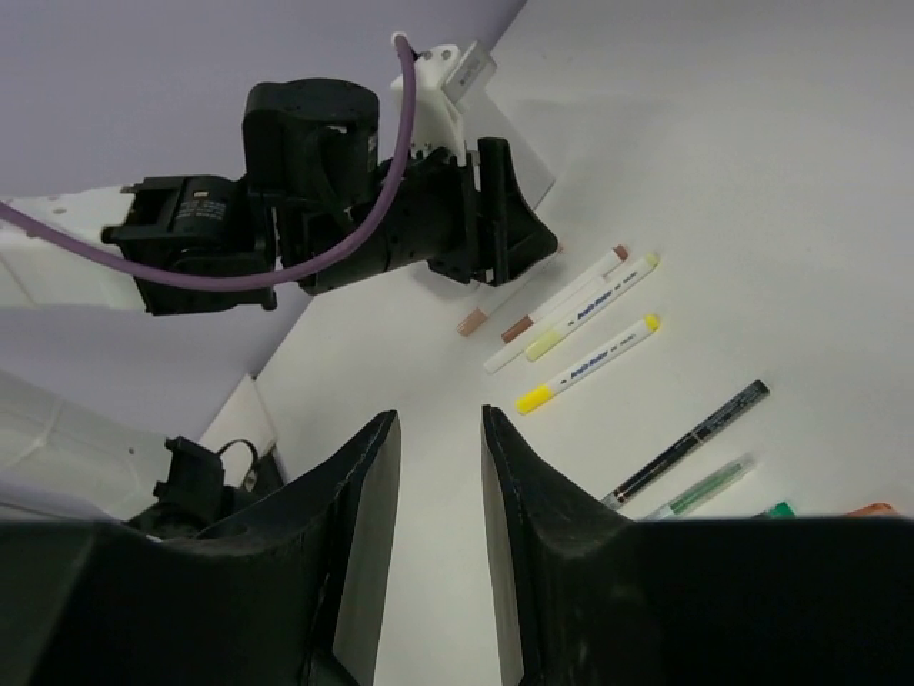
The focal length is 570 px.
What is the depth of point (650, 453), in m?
0.350
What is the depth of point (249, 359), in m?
0.822
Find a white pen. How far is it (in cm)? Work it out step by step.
Position in the image: (649, 325)
Endpoints: (519, 409), (657, 320)
Apparent size = sqrt((657 - 519)**2 + (409 - 320)**2) = 164 px
Physical size ~ 12.1 cm
Distance from the camera = focal length * physical size / apparent size = 570 * 12.1 / 164 = 42.1 cm
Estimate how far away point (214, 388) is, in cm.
81.7
